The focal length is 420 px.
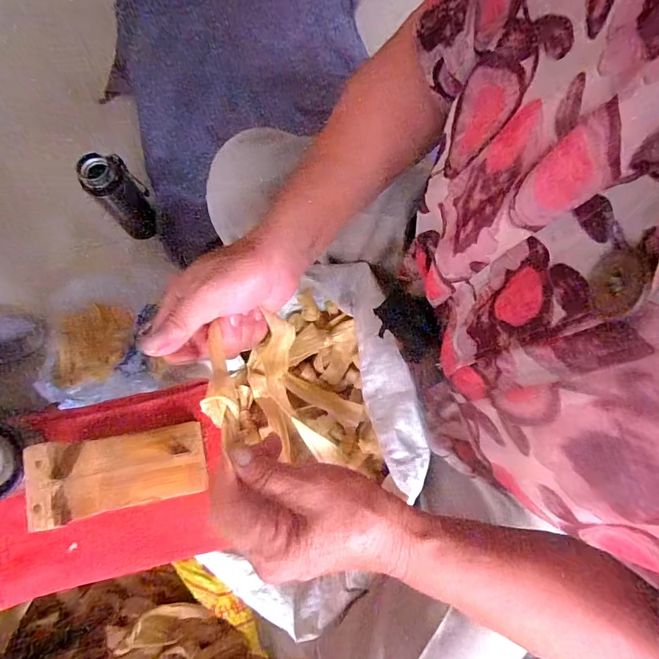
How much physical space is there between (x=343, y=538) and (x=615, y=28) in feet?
0.892

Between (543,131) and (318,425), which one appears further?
(318,425)

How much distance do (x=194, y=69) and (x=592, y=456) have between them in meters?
0.794

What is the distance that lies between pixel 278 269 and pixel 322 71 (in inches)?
26.41

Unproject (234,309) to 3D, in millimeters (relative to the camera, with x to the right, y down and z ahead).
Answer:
(-67, -14, 294)

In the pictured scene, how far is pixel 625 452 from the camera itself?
180 millimetres

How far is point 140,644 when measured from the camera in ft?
1.976

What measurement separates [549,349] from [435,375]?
11.6 cm

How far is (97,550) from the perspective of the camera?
0.350 m

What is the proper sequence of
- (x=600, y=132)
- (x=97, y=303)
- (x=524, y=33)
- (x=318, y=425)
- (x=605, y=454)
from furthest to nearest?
(x=97, y=303)
(x=318, y=425)
(x=524, y=33)
(x=605, y=454)
(x=600, y=132)

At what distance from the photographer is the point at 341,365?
1.694ft

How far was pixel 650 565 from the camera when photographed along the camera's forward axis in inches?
7.81

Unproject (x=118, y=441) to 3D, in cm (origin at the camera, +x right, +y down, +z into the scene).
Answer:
(-18.1, 9.6, 35.9)

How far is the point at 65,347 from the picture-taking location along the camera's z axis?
2.570 ft

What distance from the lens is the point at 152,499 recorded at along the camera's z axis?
0.352m

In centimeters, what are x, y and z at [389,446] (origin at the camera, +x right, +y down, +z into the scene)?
(5.9, 11.5, 40.9)

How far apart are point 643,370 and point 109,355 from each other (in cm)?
80.9

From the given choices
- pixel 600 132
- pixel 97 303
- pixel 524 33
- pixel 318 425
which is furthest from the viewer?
pixel 97 303

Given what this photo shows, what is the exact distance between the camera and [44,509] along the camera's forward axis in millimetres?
288

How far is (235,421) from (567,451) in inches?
7.45

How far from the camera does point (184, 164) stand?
782 millimetres

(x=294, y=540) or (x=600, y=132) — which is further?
(x=294, y=540)

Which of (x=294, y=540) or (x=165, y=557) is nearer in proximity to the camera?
(x=294, y=540)
